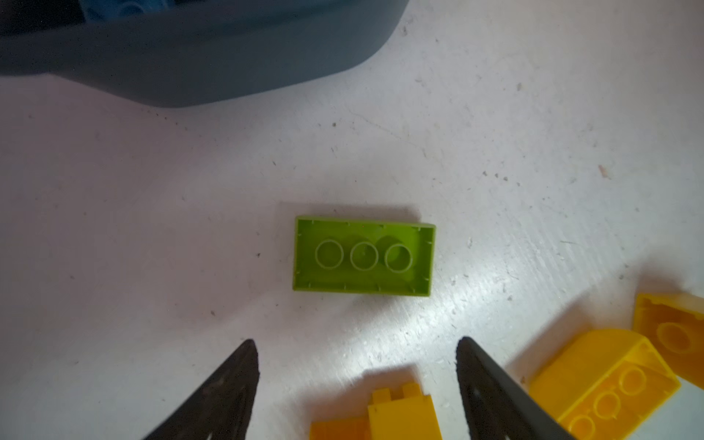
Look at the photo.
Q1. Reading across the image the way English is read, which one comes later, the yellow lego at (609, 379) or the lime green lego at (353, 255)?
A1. the yellow lego

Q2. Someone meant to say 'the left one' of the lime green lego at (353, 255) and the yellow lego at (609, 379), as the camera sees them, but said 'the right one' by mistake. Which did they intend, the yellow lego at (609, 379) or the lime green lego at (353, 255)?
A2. the lime green lego

